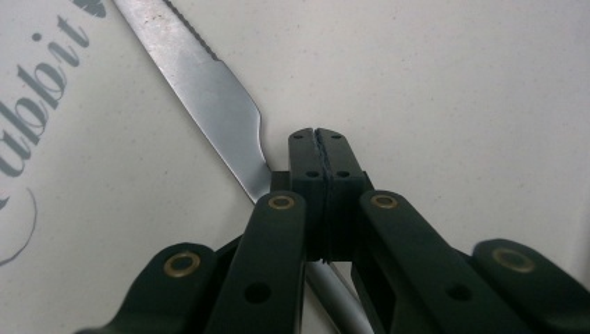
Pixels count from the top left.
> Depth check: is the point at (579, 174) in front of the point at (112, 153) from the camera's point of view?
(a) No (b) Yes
a
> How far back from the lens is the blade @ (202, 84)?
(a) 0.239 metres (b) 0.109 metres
b
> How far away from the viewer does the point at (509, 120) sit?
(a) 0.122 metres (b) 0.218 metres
a
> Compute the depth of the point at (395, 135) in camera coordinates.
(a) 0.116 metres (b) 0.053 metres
a
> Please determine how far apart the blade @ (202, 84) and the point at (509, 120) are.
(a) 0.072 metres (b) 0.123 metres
b
